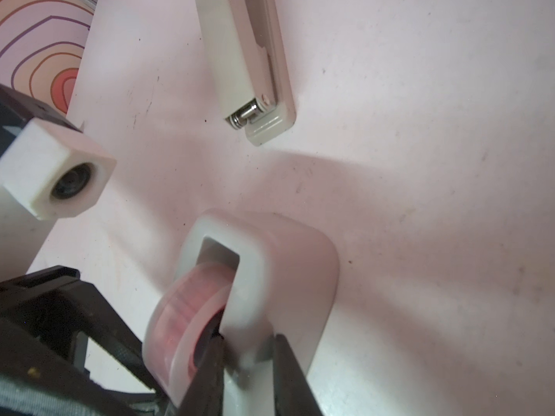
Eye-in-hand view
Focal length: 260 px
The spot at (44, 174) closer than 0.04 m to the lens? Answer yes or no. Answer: no
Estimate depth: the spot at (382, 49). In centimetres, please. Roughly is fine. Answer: 13 cm
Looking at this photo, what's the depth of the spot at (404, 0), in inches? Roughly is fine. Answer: 5 in
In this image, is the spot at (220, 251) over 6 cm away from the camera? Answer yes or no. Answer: yes
